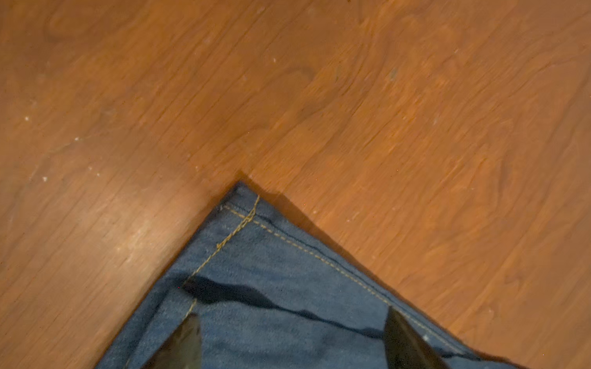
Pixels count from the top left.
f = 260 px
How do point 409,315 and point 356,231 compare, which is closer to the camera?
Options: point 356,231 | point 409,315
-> point 356,231
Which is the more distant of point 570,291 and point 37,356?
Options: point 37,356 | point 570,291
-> point 570,291
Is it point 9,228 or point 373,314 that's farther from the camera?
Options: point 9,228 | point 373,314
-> point 373,314
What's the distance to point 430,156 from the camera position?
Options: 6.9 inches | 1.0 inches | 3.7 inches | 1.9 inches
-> 6.9 inches
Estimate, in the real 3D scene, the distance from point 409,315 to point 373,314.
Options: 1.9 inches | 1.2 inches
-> 1.2 inches
